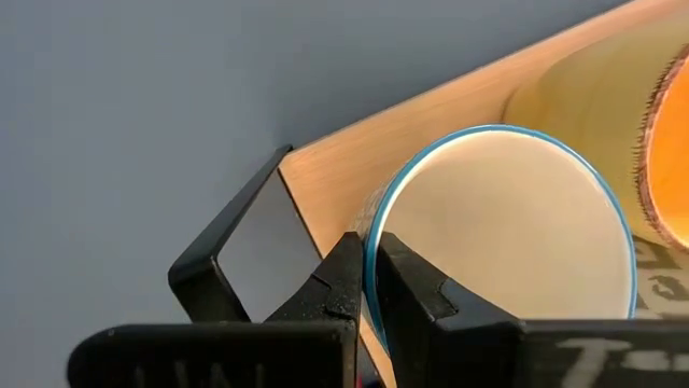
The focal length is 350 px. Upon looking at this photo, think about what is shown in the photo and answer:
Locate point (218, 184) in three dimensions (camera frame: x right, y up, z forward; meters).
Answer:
(-0.089, 0.006, 0.245)

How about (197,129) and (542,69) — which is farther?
(197,129)

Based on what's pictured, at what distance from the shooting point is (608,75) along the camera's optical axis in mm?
122

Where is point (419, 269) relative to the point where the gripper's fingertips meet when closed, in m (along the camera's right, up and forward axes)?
(0.006, 0.002, -0.031)

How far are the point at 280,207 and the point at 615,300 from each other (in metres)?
0.198

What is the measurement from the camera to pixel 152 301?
0.858 feet

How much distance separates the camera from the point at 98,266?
251 mm

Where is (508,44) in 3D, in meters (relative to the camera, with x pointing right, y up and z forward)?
(0.114, 0.104, 0.241)

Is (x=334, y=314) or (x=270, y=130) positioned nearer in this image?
(x=334, y=314)

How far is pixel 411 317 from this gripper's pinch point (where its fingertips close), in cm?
4.3

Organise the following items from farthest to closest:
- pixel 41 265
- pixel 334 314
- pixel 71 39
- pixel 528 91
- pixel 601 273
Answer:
pixel 41 265
pixel 71 39
pixel 528 91
pixel 601 273
pixel 334 314

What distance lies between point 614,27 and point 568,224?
0.522ft

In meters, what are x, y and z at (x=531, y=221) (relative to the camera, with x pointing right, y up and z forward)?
(0.071, -0.010, 0.131)

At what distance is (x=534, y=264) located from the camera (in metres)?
0.131

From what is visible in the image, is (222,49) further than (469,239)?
Yes

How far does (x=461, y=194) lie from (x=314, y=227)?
101 millimetres

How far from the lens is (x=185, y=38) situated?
221mm

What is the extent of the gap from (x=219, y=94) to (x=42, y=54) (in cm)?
10.7

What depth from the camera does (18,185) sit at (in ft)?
0.761

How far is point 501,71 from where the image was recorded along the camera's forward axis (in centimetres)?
20.4

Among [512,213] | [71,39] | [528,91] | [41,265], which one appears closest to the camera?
[512,213]

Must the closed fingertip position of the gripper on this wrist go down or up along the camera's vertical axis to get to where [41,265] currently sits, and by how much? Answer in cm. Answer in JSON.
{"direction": "down", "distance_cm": 3.3}

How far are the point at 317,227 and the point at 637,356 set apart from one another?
0.610 ft

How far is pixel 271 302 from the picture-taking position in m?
0.272

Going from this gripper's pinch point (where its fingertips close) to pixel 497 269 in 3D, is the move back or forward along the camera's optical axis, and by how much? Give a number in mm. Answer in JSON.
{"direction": "forward", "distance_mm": 30}

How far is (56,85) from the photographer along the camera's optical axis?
219 mm
